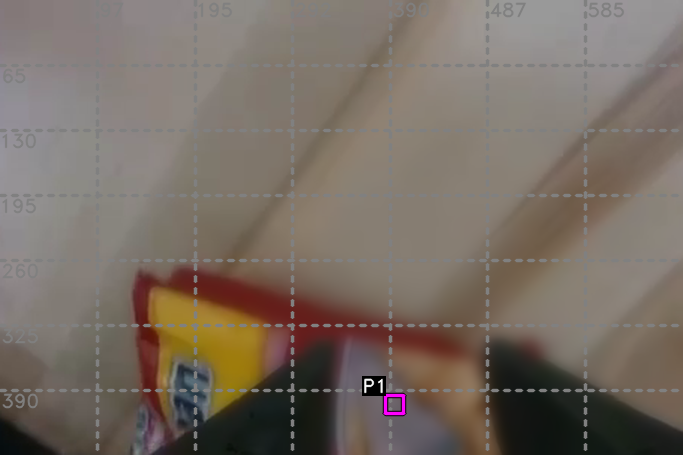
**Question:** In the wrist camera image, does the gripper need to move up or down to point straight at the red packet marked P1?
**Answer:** down

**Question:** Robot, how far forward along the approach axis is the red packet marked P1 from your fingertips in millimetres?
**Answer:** 16

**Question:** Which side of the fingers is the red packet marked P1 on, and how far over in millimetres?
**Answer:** left 3

